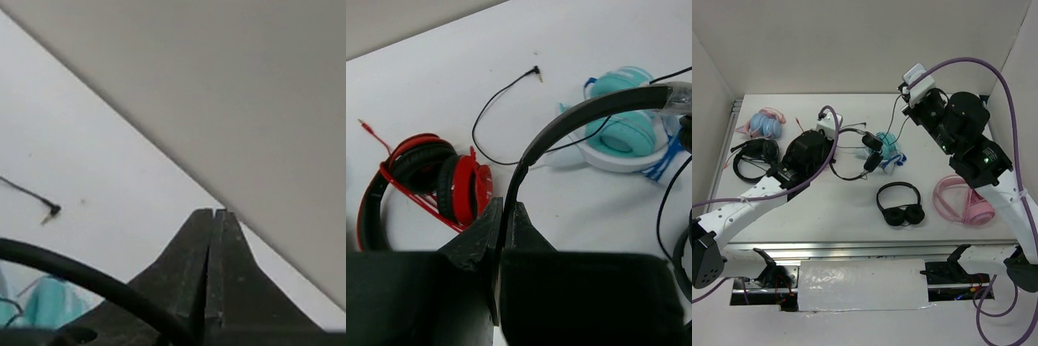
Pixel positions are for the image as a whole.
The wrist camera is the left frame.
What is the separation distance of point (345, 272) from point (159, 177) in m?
0.271

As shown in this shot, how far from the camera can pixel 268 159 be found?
28.88 inches

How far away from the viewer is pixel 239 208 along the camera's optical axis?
0.805m

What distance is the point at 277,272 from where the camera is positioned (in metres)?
0.793

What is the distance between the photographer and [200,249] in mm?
114

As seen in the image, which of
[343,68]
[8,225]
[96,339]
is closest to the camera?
[96,339]

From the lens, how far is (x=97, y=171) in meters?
0.751

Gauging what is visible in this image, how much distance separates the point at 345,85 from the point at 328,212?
18.0cm

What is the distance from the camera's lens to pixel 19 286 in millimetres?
616

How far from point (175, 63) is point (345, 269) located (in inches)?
13.40

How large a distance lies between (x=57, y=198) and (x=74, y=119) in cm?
12.1

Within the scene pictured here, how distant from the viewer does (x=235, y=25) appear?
0.650 metres

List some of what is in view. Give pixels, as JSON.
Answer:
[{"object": "thin black cable", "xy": [8, 249]}]

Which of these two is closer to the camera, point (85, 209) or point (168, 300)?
point (168, 300)

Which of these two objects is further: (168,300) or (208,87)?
(208,87)

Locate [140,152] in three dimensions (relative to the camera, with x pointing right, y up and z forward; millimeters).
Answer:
(-40, 27, 798)

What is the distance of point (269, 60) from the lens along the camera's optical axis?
653 mm

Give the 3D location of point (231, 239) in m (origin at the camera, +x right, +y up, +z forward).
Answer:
(0.012, -0.013, 0.122)
